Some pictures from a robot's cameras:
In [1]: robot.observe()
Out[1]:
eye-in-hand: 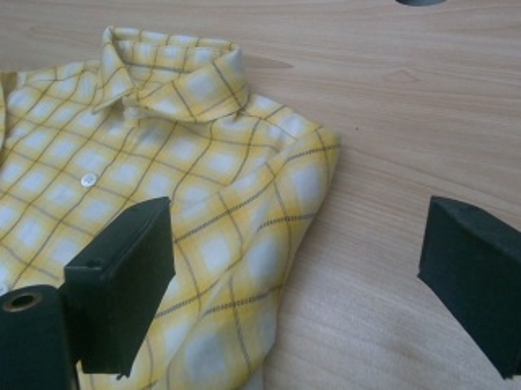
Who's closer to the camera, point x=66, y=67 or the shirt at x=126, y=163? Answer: the shirt at x=126, y=163
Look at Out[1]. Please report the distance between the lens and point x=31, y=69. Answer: 341 millimeters
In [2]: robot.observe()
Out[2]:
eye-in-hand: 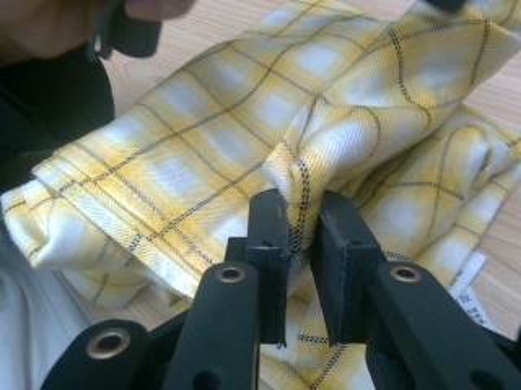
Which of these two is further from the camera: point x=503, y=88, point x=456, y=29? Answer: point x=503, y=88
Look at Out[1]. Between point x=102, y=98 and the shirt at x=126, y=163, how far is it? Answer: 70 millimeters
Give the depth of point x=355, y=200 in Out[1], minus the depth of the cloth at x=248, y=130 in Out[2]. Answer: 49 millimeters
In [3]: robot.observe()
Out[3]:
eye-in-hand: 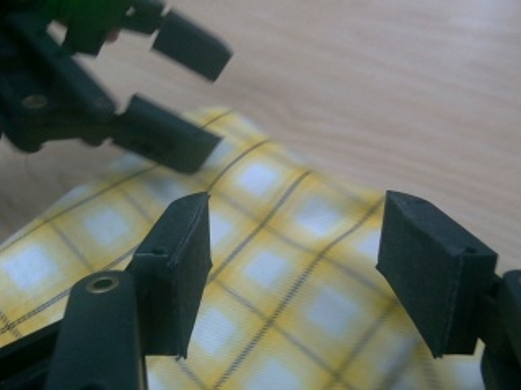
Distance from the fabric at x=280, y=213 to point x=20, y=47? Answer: 111 millimeters
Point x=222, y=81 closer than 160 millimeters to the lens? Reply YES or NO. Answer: NO
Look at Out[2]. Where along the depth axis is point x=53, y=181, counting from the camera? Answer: 101 millimeters
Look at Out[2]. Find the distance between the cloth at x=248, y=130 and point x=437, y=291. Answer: 87 millimeters
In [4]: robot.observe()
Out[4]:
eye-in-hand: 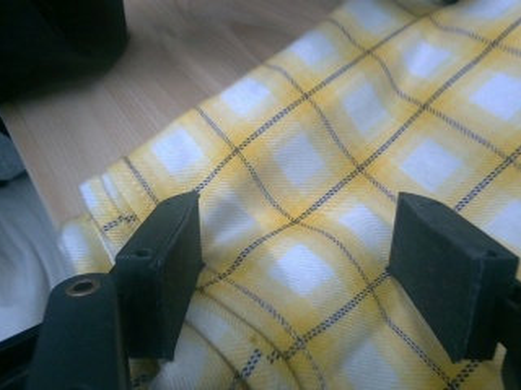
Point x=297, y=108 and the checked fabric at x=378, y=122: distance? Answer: 38 millimeters
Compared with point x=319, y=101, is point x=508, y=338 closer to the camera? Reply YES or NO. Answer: YES
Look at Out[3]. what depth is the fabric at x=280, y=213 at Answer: 146 millimeters
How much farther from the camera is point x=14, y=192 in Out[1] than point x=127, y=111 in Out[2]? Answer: 122 millimeters
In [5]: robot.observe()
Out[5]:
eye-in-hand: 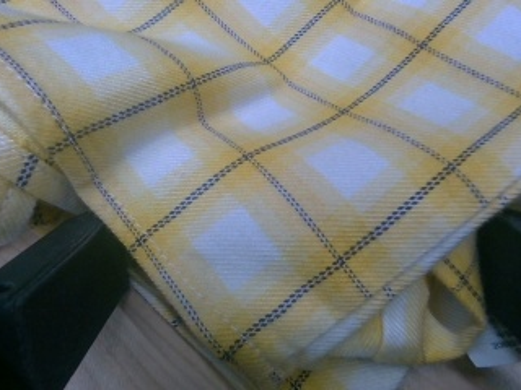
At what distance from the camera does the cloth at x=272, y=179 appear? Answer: 76 millimeters
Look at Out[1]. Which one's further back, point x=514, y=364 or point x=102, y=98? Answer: point x=102, y=98
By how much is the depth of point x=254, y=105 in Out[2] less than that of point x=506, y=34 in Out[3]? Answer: 113 millimeters
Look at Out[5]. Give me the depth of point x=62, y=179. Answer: 78 millimeters
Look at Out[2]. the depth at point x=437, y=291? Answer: 62 millimeters
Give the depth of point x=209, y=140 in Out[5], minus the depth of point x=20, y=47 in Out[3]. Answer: -35 millimeters
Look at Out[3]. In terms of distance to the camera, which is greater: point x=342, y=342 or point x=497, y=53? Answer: point x=497, y=53
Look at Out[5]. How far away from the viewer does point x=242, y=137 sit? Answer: 89 millimeters
